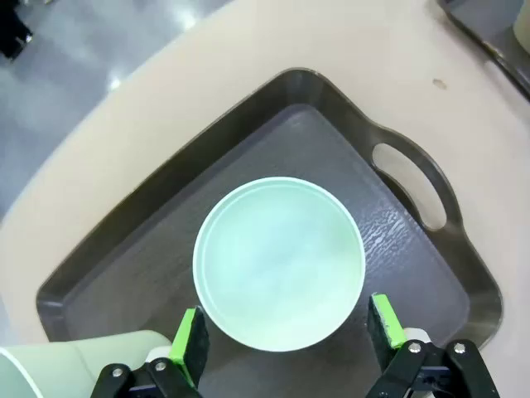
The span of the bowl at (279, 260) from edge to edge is 11 centimeters.
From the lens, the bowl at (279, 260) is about 23 centimeters away.
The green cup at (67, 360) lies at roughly 13 centimeters from the camera.
